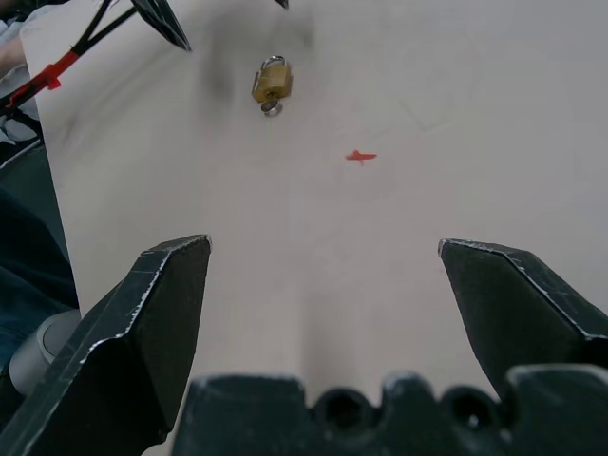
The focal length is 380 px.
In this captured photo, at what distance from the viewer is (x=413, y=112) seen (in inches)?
7.88

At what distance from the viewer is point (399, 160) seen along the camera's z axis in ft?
0.615

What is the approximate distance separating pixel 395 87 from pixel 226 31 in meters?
0.169

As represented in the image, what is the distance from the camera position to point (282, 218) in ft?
0.629

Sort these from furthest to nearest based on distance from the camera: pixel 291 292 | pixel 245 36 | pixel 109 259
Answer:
pixel 245 36, pixel 109 259, pixel 291 292

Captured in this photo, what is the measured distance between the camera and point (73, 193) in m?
0.265

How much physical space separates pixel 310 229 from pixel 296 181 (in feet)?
0.107

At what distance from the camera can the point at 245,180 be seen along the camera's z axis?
0.705 feet

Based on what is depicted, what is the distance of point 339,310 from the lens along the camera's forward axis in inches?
6.02

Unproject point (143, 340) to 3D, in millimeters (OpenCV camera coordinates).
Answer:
(-25, 18, 60)

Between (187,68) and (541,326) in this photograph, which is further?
(187,68)

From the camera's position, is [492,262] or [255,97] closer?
[492,262]

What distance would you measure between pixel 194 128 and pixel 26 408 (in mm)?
226

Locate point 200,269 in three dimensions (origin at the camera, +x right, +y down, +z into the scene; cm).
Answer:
(-2.4, 1.0, 9.2)

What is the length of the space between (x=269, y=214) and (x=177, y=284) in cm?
12.4

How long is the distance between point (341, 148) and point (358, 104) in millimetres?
34

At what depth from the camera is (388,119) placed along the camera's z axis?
20.4cm

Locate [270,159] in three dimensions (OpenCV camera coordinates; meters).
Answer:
(-0.017, -0.040, 0.218)

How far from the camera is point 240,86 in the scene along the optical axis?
0.261m

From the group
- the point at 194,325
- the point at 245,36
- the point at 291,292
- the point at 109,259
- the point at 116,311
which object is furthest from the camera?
the point at 245,36

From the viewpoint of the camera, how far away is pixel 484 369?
0.083m

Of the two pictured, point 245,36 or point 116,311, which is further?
point 245,36

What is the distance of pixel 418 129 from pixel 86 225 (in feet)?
0.690
